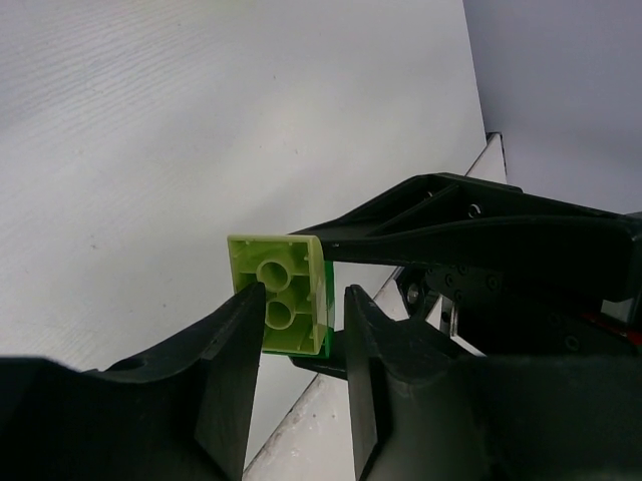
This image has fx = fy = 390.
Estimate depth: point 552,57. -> About 58.5 centimeters
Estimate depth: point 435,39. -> About 52.4 centimeters
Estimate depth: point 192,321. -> About 31.7 centimeters
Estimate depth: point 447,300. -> About 20.2 centimeters
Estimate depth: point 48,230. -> About 23.7 centimeters
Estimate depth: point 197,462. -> About 7.3 centimeters
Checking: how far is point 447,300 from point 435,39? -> About 45.5 centimeters
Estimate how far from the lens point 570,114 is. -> About 62.4 centimeters
